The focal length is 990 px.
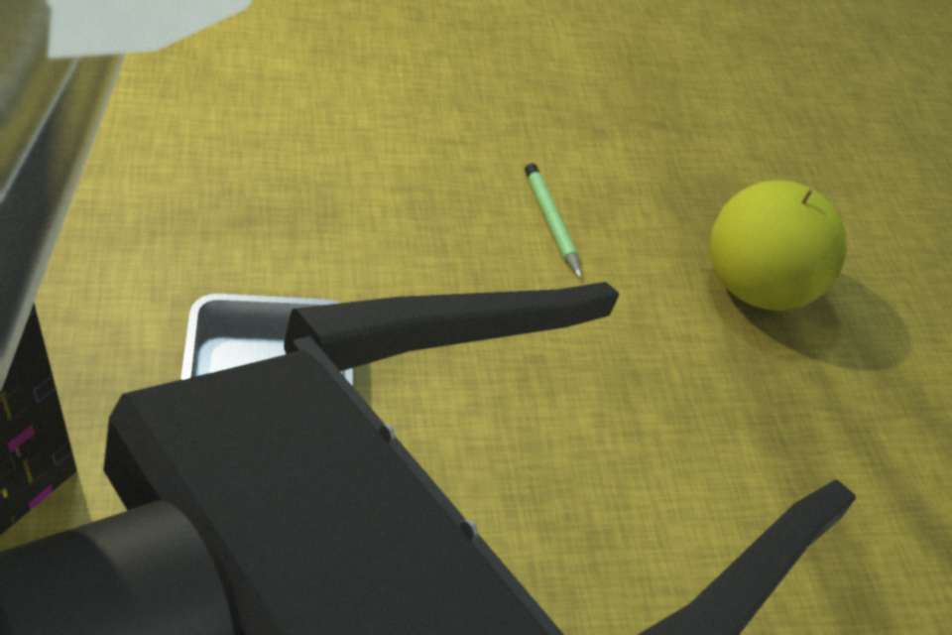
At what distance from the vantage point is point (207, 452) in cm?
22.0

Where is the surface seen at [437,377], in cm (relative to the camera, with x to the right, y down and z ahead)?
(-2.1, 3.4, 55.6)

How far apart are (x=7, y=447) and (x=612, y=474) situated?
0.298m

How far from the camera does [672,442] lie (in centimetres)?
55.7

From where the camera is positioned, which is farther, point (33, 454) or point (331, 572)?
point (33, 454)

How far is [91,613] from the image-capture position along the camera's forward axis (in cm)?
17.4

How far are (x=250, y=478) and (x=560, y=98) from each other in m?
0.566

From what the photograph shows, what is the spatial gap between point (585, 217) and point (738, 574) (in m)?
0.431

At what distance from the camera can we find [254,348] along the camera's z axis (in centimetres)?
54.2

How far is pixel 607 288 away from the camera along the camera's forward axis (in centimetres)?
34.5

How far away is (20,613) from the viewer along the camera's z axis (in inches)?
6.63

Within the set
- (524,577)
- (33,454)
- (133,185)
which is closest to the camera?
(33,454)

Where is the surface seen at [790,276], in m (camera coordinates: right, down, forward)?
(0.186, -0.024, 0.584)

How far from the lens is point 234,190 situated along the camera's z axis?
2.026 ft

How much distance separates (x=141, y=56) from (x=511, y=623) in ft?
1.915

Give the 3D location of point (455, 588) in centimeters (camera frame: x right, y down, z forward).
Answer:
(-0.4, 5.8, 21.0)

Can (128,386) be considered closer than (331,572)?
No

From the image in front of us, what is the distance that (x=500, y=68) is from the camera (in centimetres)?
74.5

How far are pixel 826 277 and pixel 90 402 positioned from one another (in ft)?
1.384

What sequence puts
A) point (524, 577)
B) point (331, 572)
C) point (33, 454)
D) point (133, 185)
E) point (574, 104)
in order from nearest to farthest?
point (331, 572) < point (33, 454) < point (524, 577) < point (133, 185) < point (574, 104)

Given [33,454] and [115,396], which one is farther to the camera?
[115,396]

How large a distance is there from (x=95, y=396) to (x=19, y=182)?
1.295 feet

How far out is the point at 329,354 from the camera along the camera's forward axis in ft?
0.913
